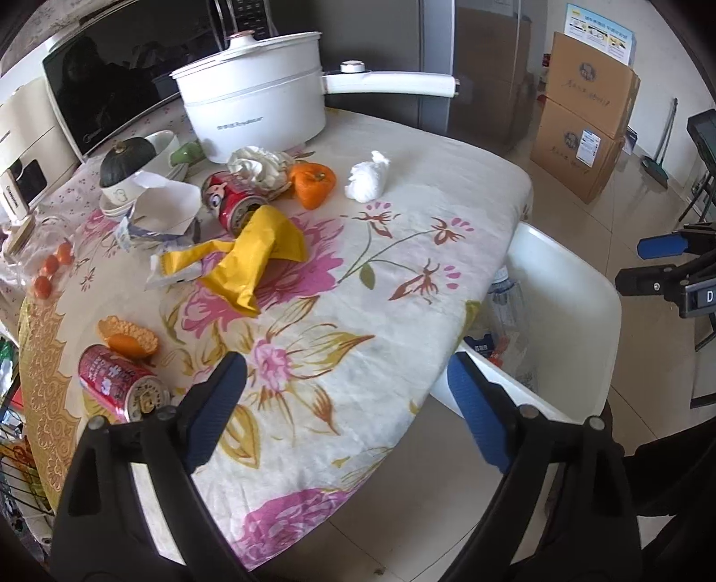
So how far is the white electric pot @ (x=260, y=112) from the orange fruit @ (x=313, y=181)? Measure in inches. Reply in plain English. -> The distance is about 5.5 inches.
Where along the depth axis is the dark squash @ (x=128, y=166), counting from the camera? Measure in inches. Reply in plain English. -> I'd estimate 10.8 inches.
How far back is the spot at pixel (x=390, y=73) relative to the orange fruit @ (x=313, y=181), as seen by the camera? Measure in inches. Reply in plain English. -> Just about 1.8 inches.
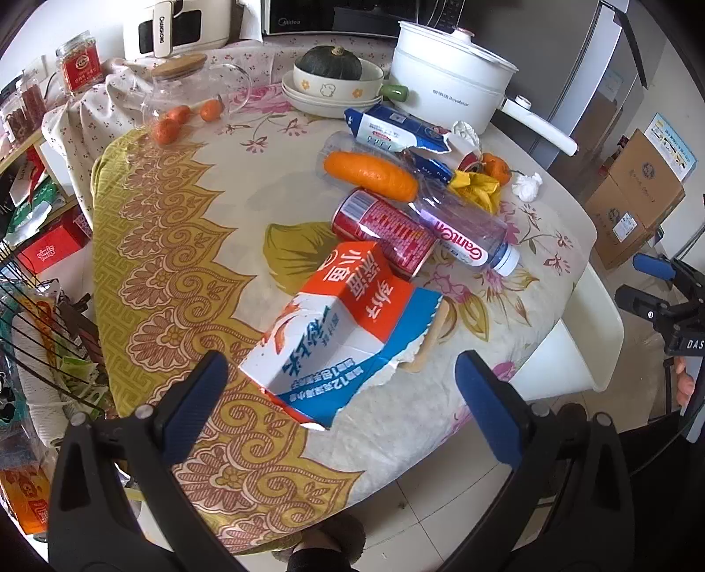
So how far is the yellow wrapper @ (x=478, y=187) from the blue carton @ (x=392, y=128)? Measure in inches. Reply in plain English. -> The distance is about 4.6 inches.
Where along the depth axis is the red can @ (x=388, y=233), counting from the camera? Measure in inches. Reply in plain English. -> I'd estimate 8.3 inches.
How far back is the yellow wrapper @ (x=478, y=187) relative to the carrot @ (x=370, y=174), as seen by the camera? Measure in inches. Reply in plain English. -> Just about 1.7 inches.
